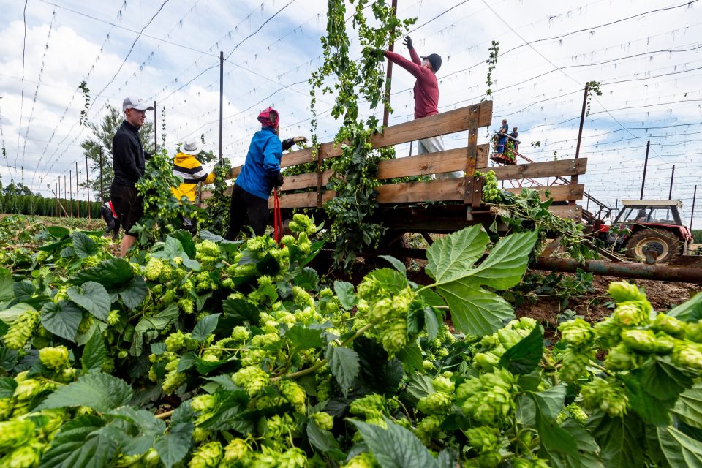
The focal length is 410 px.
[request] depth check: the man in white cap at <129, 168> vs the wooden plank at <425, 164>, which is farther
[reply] The man in white cap is more distant.
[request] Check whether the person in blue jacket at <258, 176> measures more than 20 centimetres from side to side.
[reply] Yes
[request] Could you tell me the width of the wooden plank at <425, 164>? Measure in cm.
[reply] Looks like 17.2 centimetres.
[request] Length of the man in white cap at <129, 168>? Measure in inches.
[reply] Somewhere around 67.3 inches.
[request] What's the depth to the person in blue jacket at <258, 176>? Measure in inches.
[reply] The depth is 178.1 inches.
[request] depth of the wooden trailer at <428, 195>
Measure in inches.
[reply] Approximately 144.9 inches.
